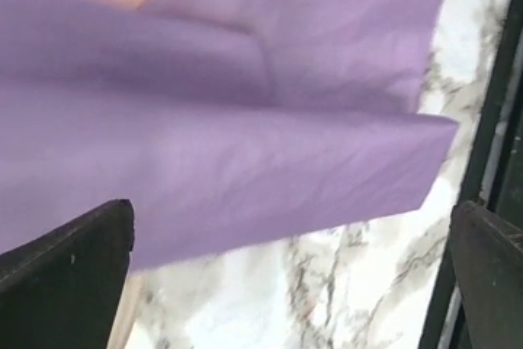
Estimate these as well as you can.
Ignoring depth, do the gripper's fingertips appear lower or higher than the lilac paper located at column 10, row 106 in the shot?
lower
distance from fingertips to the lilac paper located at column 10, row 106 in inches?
4.0 inches
